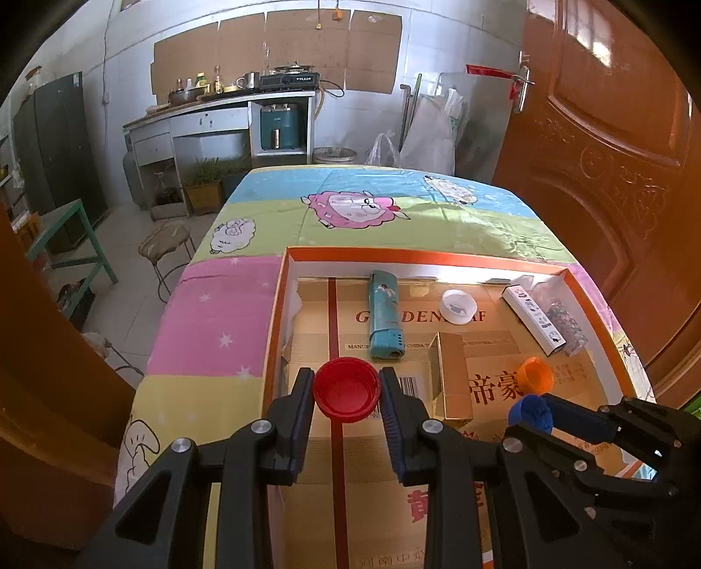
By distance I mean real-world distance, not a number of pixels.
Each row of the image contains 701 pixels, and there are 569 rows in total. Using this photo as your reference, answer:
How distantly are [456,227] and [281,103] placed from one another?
1441 mm

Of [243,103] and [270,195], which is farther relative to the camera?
[243,103]

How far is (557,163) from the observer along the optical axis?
0.506 metres

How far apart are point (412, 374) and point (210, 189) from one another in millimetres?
1708

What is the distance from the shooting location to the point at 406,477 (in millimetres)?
65

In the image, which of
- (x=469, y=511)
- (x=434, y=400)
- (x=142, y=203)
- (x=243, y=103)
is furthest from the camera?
(x=142, y=203)

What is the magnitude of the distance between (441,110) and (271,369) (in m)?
1.376

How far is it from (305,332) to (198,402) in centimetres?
8.9

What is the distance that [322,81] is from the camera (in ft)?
4.236

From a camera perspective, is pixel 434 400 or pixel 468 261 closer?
pixel 434 400

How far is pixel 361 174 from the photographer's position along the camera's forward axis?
0.412 metres

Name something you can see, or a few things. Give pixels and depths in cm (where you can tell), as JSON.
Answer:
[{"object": "red bottle cap", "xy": [346, 388], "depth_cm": 11.9}, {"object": "wooden door", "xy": [614, 131]}, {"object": "orange-rimmed box tray", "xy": [421, 257], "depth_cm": 21.8}, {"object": "stool", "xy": [169, 239], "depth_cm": 89.1}, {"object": "colourful cartoon cloth", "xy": [359, 206], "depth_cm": 32.9}, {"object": "kitchen counter", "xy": [219, 114], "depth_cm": 103.6}]

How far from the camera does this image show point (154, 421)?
0.129 meters

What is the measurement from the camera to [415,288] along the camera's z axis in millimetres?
226

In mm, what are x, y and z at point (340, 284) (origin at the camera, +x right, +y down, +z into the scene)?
(-7, -18, 223)

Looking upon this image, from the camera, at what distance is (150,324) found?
0.933 metres

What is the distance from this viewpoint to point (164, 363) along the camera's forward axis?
0.159 metres

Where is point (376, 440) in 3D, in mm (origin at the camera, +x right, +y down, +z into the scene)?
(16, 75, 138)
